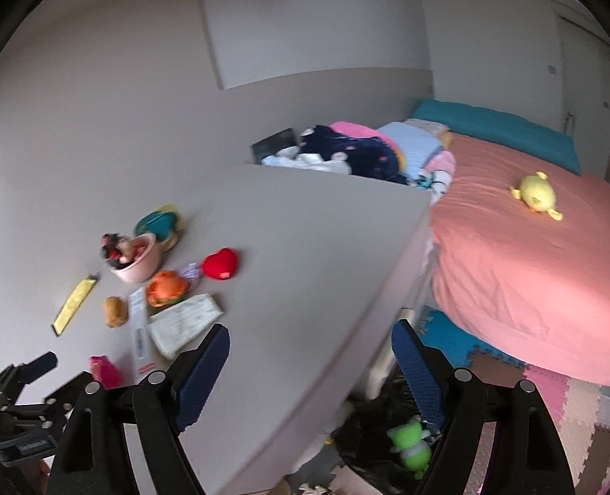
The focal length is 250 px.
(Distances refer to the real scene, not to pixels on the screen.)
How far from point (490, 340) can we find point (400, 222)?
0.764 metres

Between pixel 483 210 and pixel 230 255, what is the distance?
0.829 meters

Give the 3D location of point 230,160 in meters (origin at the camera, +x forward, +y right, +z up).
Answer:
(0.612, -0.195, 0.230)

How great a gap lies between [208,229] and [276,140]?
42.0 centimetres

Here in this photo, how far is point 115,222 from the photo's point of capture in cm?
42.2

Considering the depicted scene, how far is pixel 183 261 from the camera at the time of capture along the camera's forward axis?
1.129 feet

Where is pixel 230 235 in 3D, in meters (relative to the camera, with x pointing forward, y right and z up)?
(0.369, -0.113, 0.019)

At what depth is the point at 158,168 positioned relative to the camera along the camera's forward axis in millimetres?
466

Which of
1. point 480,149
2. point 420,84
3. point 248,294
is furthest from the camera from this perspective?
point 420,84

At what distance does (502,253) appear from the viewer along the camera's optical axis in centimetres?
56.9

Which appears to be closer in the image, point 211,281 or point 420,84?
point 211,281

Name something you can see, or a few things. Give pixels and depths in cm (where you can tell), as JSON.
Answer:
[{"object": "yellow plush", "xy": [535, 197]}, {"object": "pink sheet", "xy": [533, 272]}, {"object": "carton", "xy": [140, 337], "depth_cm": 22.9}, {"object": "green toy", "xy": [412, 442]}, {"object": "black bin", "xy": [375, 446]}]

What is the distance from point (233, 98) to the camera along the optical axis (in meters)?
0.545

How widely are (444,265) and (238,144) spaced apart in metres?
0.708

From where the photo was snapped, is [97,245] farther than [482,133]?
No

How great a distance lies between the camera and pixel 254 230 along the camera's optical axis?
36.6 cm

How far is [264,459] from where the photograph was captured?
0.145 m

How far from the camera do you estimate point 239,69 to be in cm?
51.6
